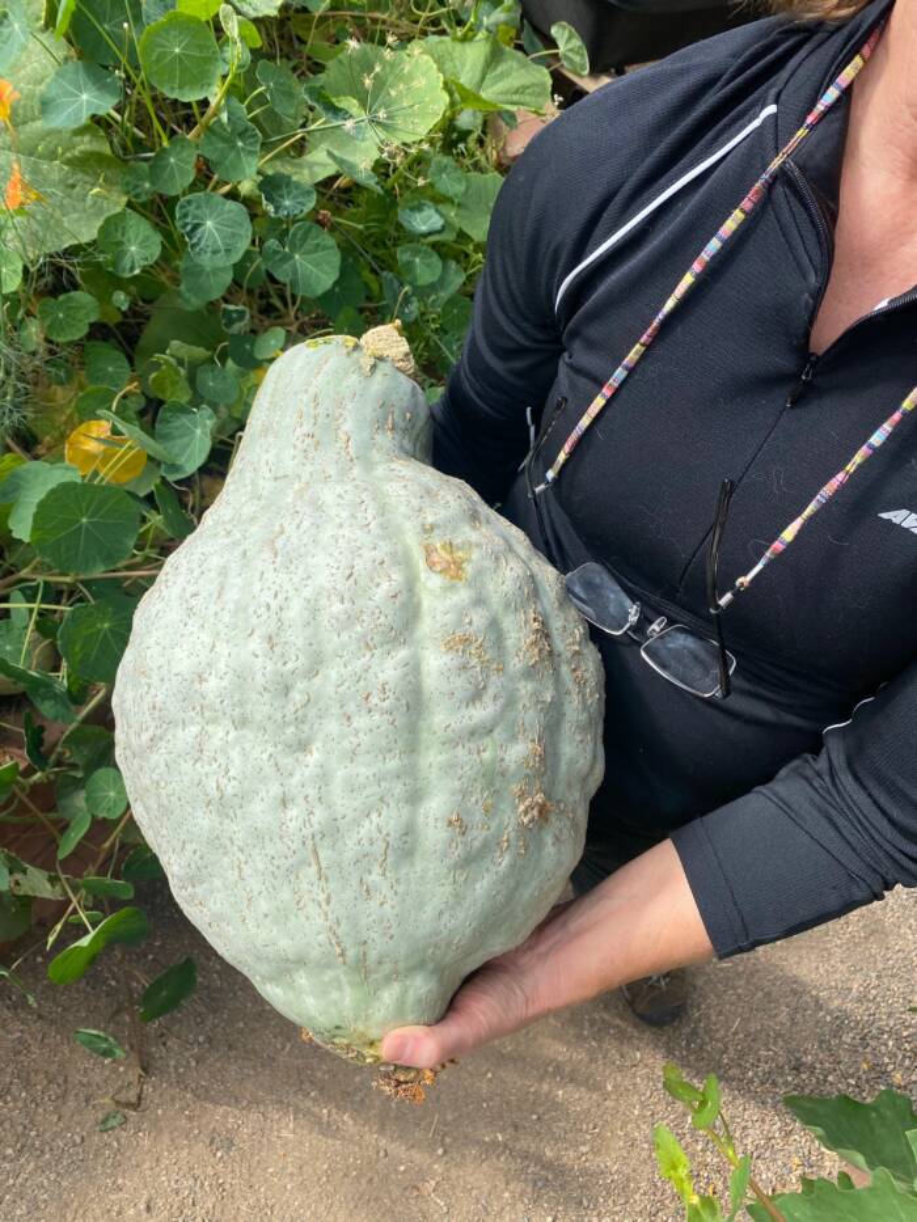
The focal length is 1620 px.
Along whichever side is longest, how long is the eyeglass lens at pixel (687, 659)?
Around 49 millimetres.
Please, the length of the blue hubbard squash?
Around 383 millimetres.
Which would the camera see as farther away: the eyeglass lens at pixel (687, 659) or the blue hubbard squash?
The eyeglass lens.
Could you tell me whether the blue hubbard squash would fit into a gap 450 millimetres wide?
Yes.
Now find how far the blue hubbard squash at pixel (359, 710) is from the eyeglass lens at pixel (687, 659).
Around 229 millimetres.
